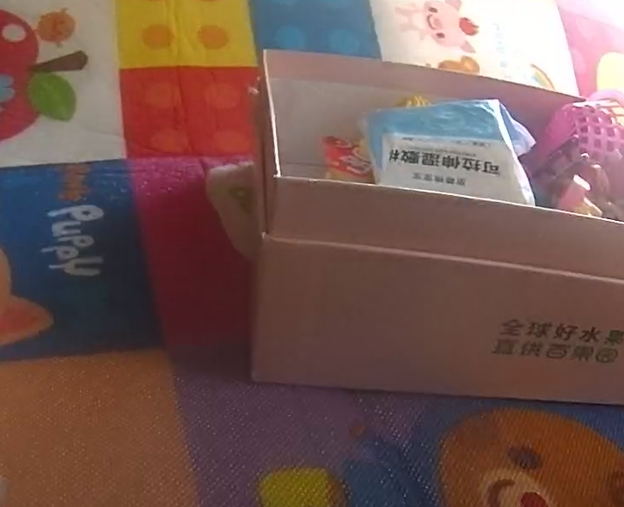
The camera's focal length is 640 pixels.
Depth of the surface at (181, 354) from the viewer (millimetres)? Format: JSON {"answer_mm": 211}
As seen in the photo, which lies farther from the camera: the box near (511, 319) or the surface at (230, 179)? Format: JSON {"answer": "surface at (230, 179)"}
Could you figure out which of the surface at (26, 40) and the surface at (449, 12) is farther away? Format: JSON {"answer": "surface at (449, 12)"}
